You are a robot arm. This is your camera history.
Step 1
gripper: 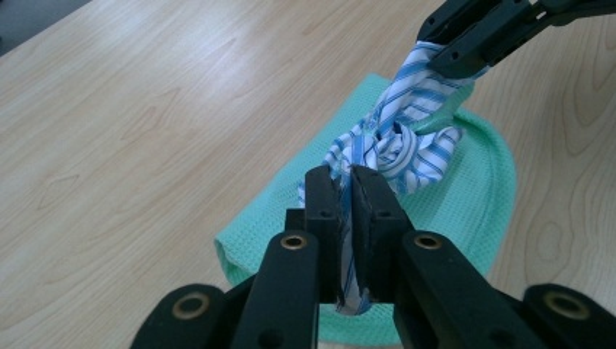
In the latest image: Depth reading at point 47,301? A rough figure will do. 179 millimetres.
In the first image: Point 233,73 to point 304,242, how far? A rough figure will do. 226 millimetres.
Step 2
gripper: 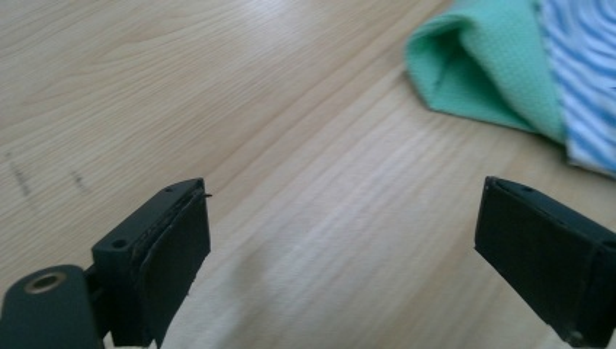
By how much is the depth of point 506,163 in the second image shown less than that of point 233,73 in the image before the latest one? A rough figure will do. 117 millimetres.
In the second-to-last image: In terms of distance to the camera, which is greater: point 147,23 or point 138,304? Point 147,23.
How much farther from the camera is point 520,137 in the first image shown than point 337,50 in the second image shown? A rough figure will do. 33 millimetres.
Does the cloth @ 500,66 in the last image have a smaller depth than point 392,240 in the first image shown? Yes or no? No.
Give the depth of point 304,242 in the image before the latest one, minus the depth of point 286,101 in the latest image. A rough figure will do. -93 millimetres.
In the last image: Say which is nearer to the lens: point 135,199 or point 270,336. Point 270,336.
